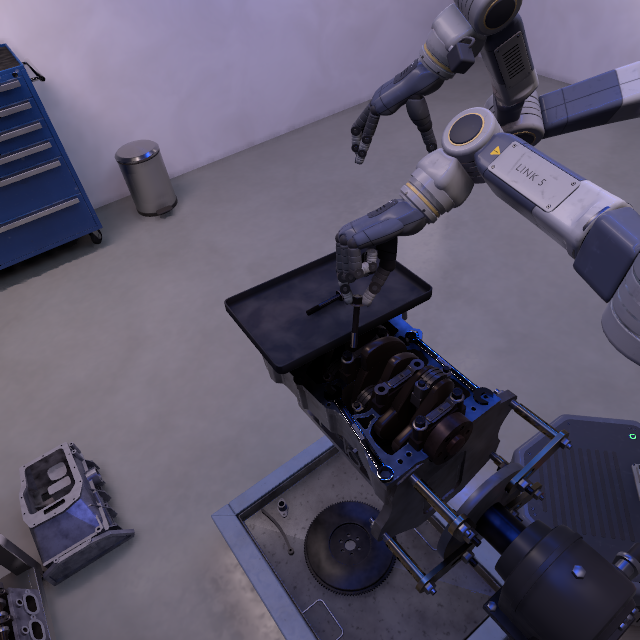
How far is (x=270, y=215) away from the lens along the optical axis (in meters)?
2.950

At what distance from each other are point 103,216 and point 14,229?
63.5cm

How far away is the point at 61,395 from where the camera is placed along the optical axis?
7.090 feet

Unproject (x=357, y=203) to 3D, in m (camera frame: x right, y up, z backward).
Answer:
(0.212, 0.660, -2.937)

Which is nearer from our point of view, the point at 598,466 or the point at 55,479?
the point at 598,466

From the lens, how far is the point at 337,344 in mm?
789

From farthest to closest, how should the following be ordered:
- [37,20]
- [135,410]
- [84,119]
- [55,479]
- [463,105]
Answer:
[463,105] > [84,119] > [37,20] > [135,410] > [55,479]

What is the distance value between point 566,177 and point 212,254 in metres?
2.394

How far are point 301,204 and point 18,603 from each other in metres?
2.258

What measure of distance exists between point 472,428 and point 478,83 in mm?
3836

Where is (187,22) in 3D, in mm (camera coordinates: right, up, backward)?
(-750, 1685, -2936)

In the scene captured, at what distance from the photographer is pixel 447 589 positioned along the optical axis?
1.391 meters

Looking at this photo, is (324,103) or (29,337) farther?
(324,103)

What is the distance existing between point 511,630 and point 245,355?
5.309ft

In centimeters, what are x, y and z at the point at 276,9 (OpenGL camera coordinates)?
(-26.6, 190.0, -317.2)

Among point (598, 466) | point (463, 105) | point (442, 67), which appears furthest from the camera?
point (463, 105)

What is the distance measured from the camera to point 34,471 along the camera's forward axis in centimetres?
176.6

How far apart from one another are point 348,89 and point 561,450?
10.233ft

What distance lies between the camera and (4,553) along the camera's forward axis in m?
1.462

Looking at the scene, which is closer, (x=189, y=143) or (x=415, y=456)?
(x=415, y=456)

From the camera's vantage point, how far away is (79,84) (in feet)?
9.212

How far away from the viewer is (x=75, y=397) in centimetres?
214.5

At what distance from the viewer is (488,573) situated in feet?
4.508
